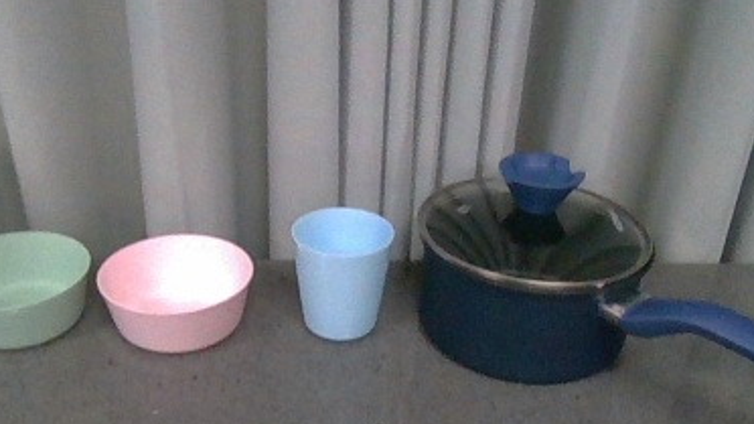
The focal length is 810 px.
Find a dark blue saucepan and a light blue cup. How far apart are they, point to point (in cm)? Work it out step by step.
Dark blue saucepan: at (536, 226), depth ≈ 58.2 cm
Light blue cup: at (341, 260), depth ≈ 56.4 cm
Gap across the image ≈ 14.3 cm
Depth gap = 58.2 - 56.4 = 1.8 cm
Total distance = √(gap across the image² + depth gap²) = √(14.3² + 1.8²) = 14.4 cm
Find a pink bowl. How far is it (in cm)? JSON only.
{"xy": [175, 291], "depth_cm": 65.1}
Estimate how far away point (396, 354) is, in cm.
59.8
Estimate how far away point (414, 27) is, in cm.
60.2
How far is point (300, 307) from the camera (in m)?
0.649
